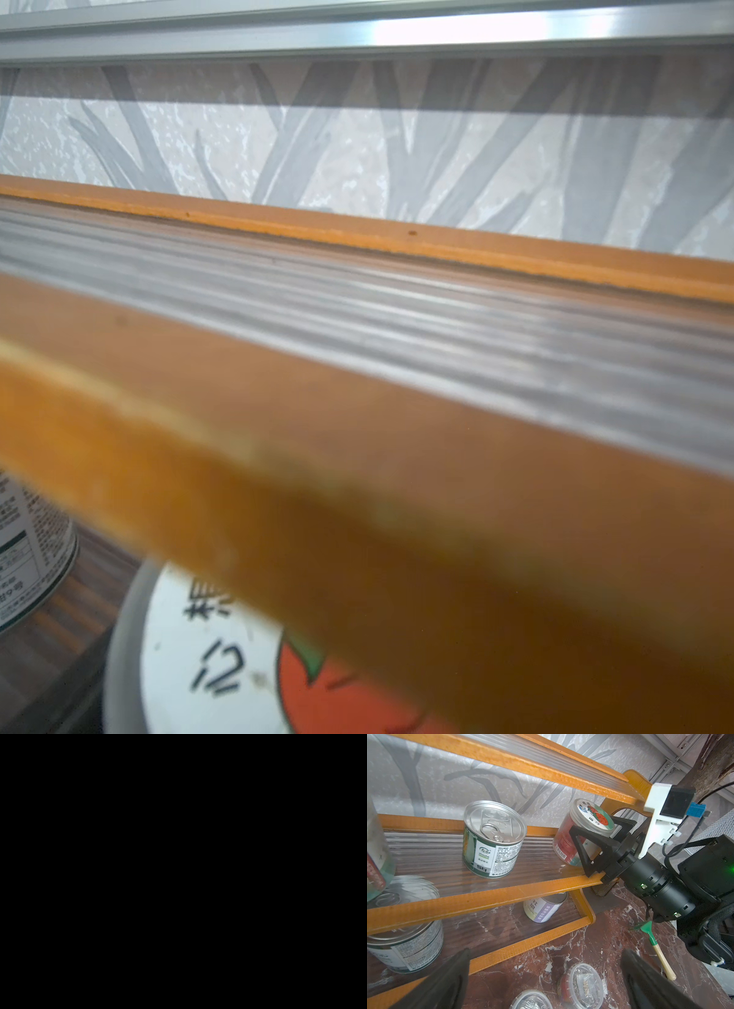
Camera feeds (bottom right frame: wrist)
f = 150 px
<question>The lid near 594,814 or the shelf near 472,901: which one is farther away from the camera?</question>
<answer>the lid</answer>
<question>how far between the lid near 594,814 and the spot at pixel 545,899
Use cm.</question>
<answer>16.8 centimeters</answer>
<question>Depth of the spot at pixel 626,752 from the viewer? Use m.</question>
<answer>0.526 meters</answer>
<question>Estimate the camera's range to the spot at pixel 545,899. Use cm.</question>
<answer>29.4 centimeters</answer>
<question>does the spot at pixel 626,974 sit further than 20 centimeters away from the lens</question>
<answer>no</answer>
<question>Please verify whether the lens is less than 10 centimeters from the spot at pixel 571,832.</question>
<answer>no</answer>
